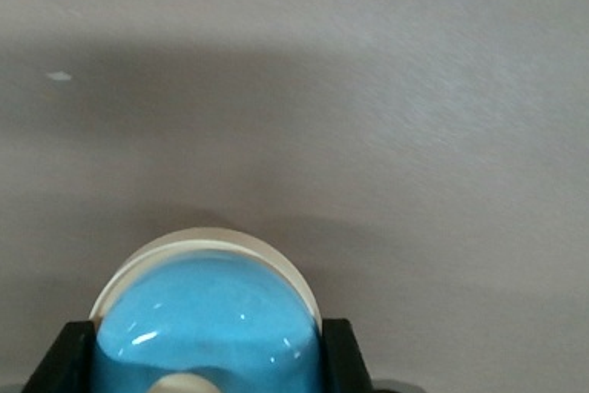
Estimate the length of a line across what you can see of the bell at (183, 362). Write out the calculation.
True size ≈ 5.3 cm
Edges: (92, 365), (319, 360)
Size in pixels = √((319 - 92)² + (365 - 360)²) = 227 px
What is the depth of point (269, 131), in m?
0.192
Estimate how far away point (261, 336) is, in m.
0.132
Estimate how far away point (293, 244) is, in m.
0.194
